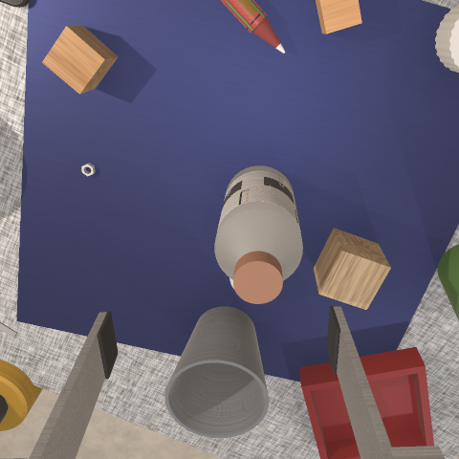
Along the approach direction, how far is the block near (79,58) past the fingertips?
About 7.5 inches
How big is the sideways gap from the hand to the block near (79,58), and which way?
Left by 4.2 inches
Along the approach axis only, how far from the fingertips to the nut?
About 8.7 inches
Is the marker right of the gripper or left of it?
Right
Check: the bottle lies to the left of the end effector?
Nope
Is the tool tip left of the cube near (350,269)?
Yep
